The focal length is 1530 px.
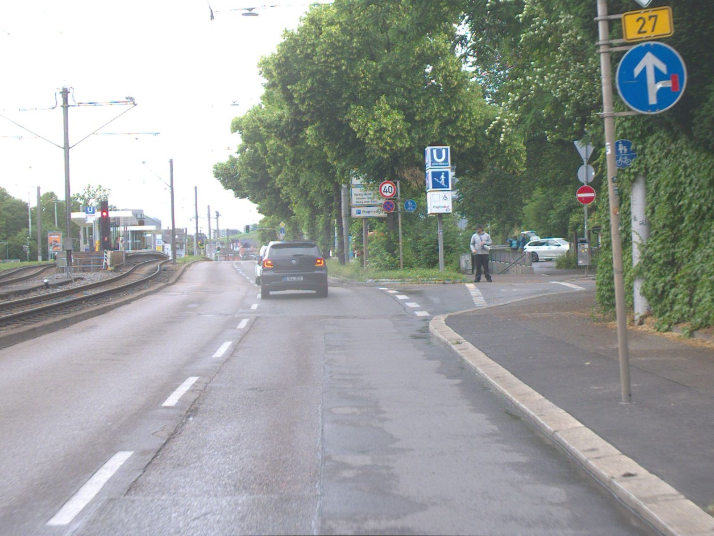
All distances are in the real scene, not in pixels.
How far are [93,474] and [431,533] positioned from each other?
3106 mm

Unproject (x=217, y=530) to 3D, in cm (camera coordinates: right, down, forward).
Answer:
(-76, 143, 835)

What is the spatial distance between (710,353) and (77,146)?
4830 cm

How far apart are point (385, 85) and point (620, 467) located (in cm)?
4373

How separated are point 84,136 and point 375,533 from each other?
185ft

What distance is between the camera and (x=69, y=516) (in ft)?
29.2

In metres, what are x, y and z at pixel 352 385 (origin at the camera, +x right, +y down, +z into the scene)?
(-0.05, 1.28, 16.81)

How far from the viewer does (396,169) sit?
183 ft

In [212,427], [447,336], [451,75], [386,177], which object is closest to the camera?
[212,427]

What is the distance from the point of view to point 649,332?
20628 mm

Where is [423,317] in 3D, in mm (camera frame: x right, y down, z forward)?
(1276, 952, 29440)

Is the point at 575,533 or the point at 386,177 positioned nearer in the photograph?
the point at 575,533

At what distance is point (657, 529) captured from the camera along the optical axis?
8.27 m

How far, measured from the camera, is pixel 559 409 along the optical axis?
44.2ft

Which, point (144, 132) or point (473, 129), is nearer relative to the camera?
point (473, 129)

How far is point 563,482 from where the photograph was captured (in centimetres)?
1002

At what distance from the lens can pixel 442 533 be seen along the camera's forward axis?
8.25 meters

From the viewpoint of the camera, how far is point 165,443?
11957 millimetres

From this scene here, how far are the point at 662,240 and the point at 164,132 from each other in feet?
142

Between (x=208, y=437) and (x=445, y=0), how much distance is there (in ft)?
66.0

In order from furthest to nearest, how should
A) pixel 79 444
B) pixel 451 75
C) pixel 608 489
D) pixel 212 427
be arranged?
pixel 451 75, pixel 212 427, pixel 79 444, pixel 608 489

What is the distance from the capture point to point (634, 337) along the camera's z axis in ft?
67.0

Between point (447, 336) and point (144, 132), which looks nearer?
point (447, 336)
